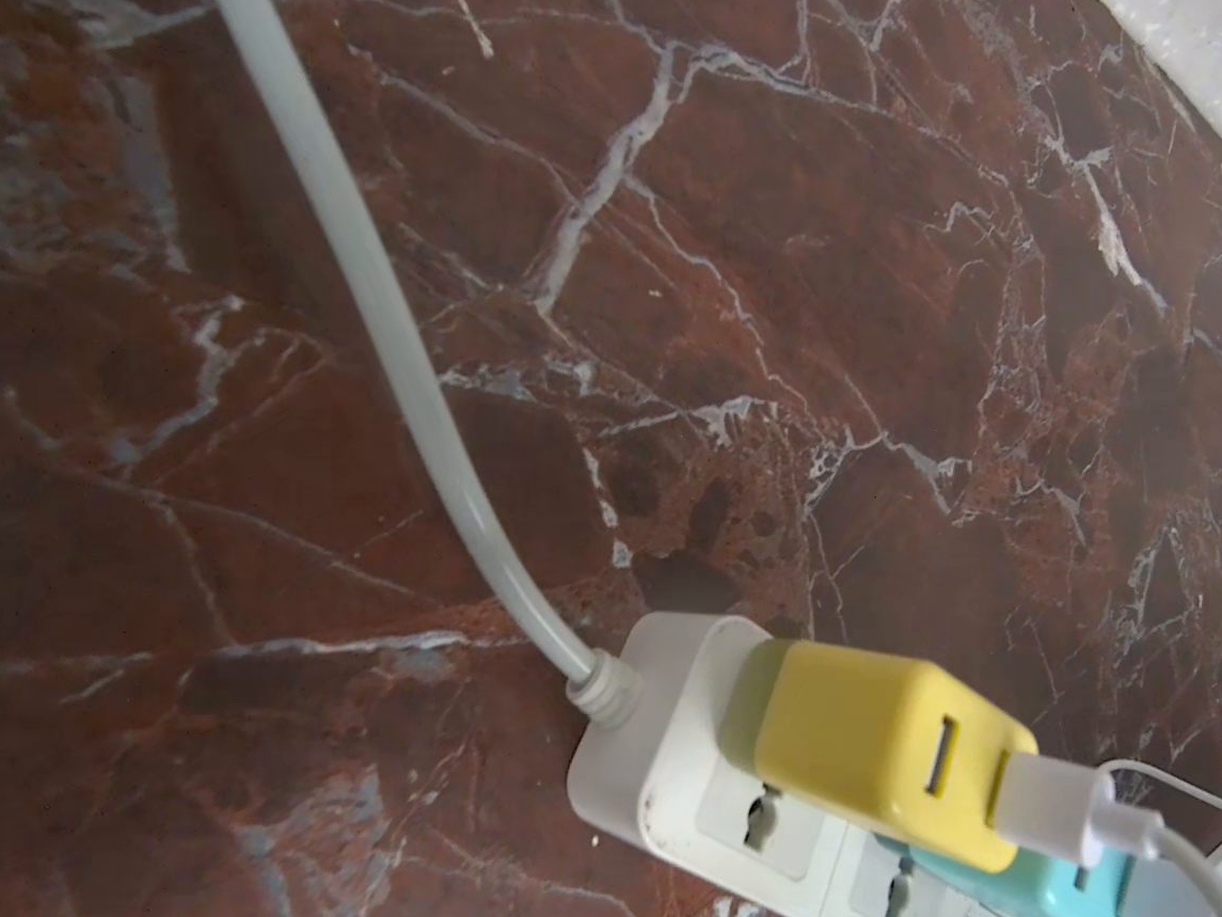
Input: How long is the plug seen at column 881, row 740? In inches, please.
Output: 1.7
